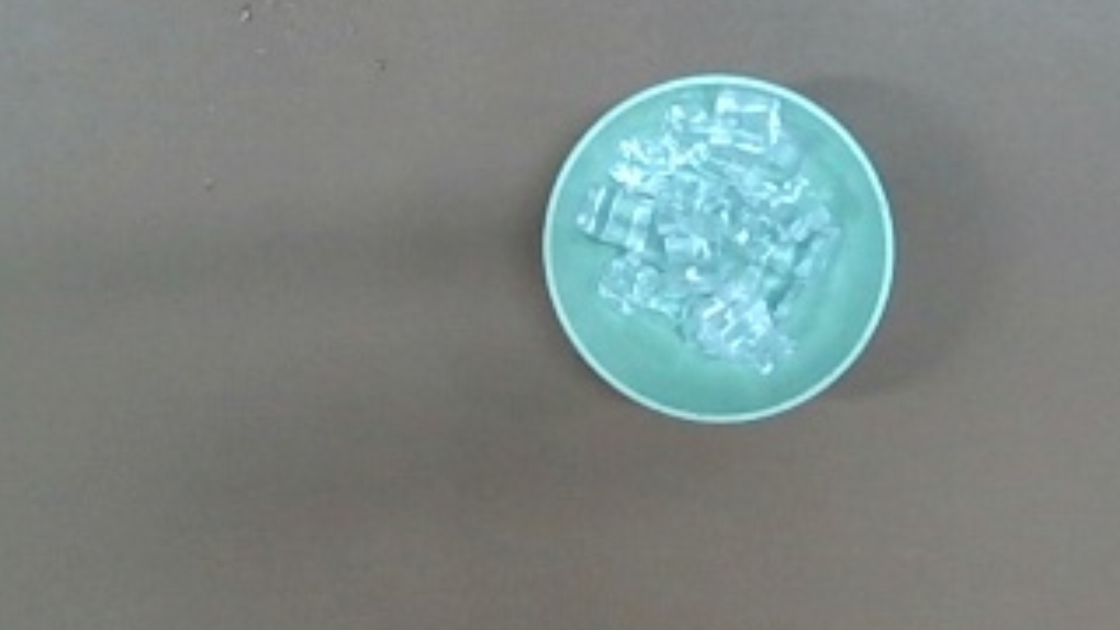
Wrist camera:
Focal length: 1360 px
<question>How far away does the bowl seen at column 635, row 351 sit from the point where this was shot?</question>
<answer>21.5 in</answer>
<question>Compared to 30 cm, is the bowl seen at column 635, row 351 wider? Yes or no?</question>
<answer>No</answer>
